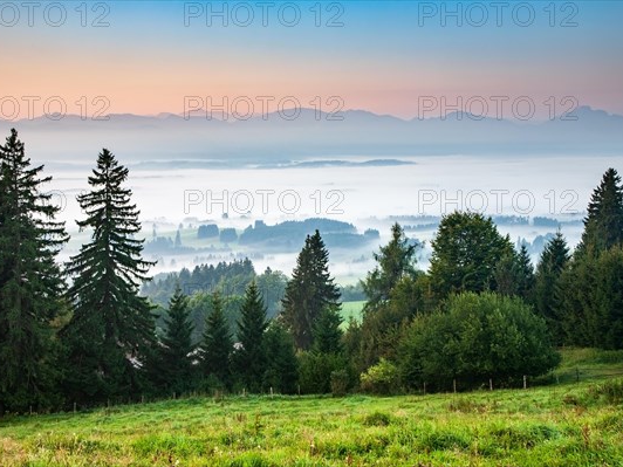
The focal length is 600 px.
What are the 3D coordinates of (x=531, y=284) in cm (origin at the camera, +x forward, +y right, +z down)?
(7566, 2728, 641)

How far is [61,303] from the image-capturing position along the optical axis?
148ft

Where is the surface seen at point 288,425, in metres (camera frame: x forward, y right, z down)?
(17.93, -0.68, 5.71)

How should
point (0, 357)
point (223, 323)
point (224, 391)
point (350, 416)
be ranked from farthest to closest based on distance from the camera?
point (223, 323)
point (224, 391)
point (0, 357)
point (350, 416)

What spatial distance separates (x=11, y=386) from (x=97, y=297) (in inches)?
377

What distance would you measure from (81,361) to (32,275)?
9.54m

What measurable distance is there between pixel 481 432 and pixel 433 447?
132cm

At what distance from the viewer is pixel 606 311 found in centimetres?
5919

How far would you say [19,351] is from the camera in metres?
41.3

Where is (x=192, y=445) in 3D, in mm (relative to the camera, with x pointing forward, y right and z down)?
(13773, -2722, 4855)

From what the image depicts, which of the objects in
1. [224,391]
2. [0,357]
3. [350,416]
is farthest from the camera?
[224,391]

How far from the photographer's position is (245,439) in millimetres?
14718

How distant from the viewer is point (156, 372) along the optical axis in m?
56.8

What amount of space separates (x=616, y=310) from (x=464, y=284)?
17178 mm

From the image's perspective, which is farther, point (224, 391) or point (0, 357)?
point (224, 391)

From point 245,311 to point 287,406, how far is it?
30130 mm

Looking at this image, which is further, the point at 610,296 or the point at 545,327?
the point at 610,296

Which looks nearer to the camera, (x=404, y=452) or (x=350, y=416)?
(x=404, y=452)

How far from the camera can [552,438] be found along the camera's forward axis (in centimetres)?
1315

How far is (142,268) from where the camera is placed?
168 feet

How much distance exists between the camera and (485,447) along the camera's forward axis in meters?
12.7

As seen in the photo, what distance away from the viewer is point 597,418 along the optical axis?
15.4 m

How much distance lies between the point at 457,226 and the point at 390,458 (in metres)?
64.9
